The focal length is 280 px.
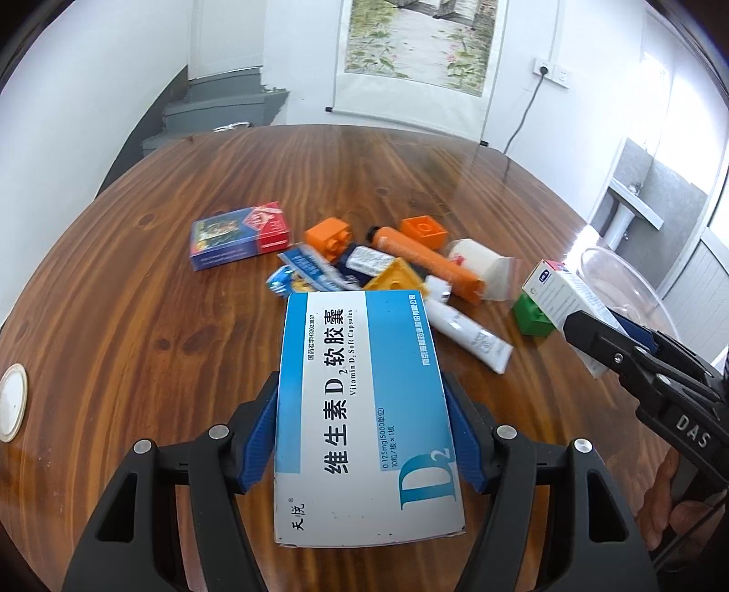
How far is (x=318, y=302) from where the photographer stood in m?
0.14

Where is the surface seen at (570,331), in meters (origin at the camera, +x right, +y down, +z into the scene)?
(0.117, 0.015, 0.123)

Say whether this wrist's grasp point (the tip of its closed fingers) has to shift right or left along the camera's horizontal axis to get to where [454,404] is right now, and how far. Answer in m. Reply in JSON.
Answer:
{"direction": "right", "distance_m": 0.036}

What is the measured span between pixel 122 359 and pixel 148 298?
6.3 cm

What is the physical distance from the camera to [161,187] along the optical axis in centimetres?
33.4

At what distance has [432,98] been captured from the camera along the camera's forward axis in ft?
3.16

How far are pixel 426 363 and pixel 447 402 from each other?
20 millimetres

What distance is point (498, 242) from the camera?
0.980 feet

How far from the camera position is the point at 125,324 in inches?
6.70

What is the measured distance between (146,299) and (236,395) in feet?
0.42

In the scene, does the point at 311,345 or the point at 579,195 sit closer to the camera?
the point at 311,345

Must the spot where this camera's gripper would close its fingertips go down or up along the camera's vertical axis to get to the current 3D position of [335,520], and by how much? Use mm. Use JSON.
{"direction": "down", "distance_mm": 38}

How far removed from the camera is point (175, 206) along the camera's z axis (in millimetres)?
292

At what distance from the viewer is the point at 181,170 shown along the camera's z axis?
380 millimetres

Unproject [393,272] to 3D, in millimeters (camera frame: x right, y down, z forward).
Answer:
(22, -22, 187)

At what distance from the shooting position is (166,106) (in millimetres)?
1163

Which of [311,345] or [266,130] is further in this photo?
[266,130]

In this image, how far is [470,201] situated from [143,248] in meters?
0.43

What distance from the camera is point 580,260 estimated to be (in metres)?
0.24

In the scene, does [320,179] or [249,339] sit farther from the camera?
[320,179]

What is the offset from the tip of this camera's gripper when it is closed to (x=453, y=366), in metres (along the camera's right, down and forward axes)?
(0.064, 0.008, 0.052)

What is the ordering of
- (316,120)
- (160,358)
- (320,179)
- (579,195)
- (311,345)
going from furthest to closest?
1. (316,120)
2. (579,195)
3. (320,179)
4. (160,358)
5. (311,345)

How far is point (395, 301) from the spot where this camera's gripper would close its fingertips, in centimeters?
4.1

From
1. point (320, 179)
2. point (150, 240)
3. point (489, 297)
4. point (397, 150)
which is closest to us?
point (489, 297)

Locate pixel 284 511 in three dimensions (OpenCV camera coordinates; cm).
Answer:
(-2.6, 7.1, 7.4)

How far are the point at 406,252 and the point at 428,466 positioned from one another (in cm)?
17.3
